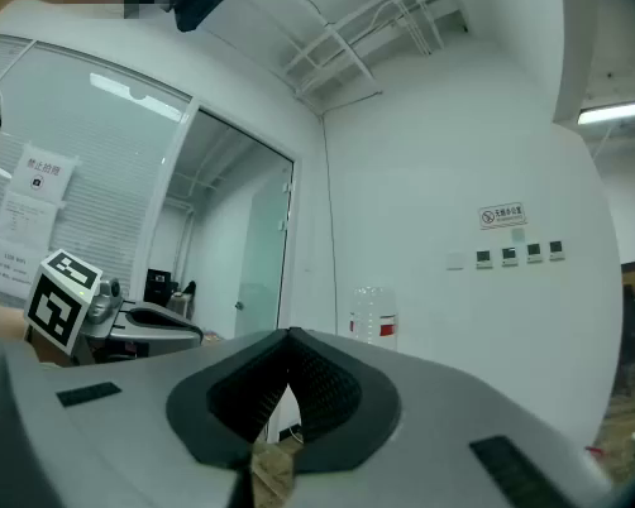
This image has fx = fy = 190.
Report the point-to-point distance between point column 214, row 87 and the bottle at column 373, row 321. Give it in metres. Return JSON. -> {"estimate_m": 1.85}
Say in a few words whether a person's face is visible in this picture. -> No, no face is visible.
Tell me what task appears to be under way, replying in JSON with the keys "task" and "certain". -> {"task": "gripper jaws at or around a brownish item", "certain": false}
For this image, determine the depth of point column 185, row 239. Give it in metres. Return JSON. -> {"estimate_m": 3.90}
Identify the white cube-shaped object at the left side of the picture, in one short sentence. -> It is a block with black-and-white square marker patterns on its faces.
